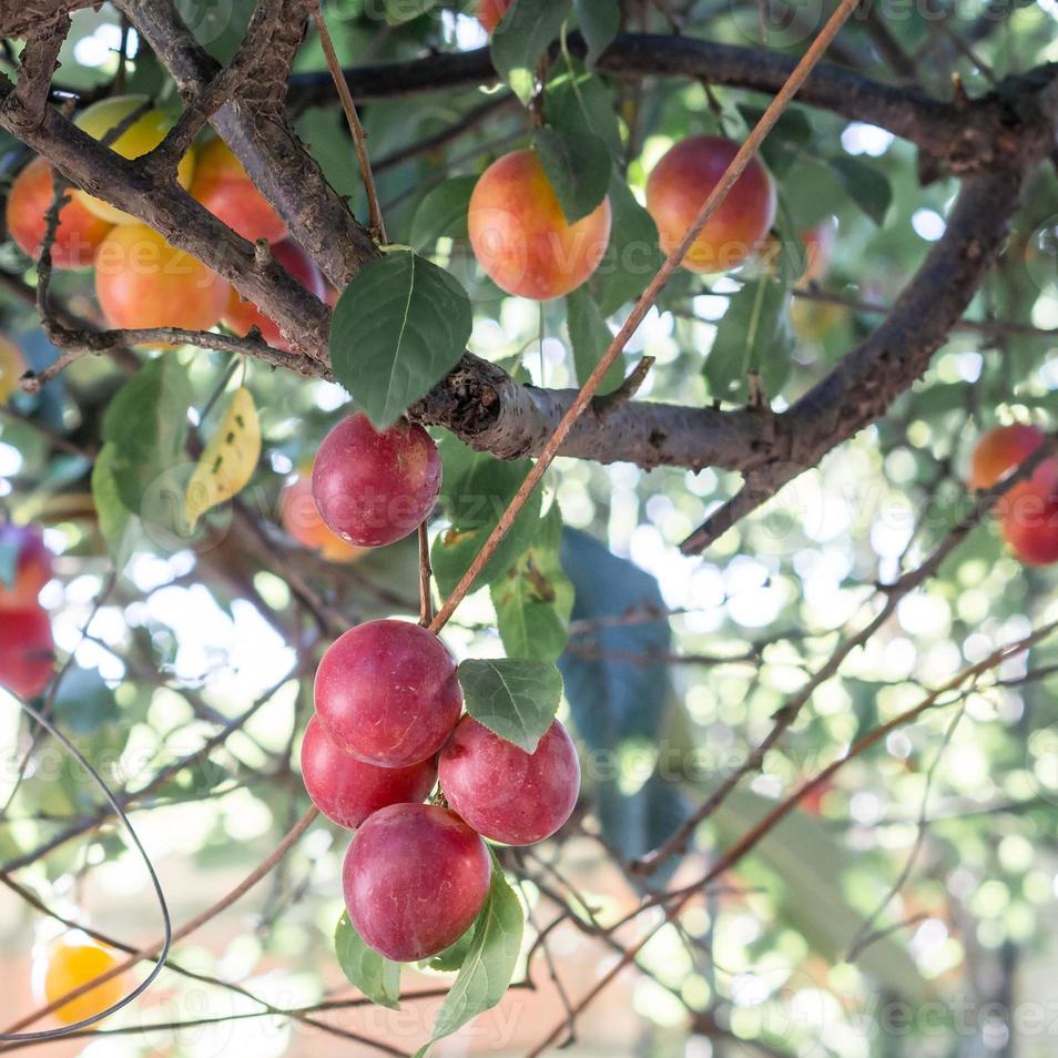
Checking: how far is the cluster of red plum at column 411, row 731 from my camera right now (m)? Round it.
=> From the viewpoint of this photo, the cluster of red plum at column 411, row 731 is 0.46 meters away.
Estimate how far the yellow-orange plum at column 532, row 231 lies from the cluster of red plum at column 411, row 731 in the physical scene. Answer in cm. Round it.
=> Between the cluster of red plum at column 411, row 731 and the yellow-orange plum at column 532, row 231, the distance is 19 centimeters.
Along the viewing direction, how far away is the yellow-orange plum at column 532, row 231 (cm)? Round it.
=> Relative to the camera, the yellow-orange plum at column 532, row 231 sits at a depth of 58 centimeters.
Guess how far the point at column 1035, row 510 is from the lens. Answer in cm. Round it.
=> From the lens, the point at column 1035, row 510 is about 87 centimeters away.
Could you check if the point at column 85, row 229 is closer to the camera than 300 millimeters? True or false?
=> false
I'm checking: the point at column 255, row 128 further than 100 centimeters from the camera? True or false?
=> false
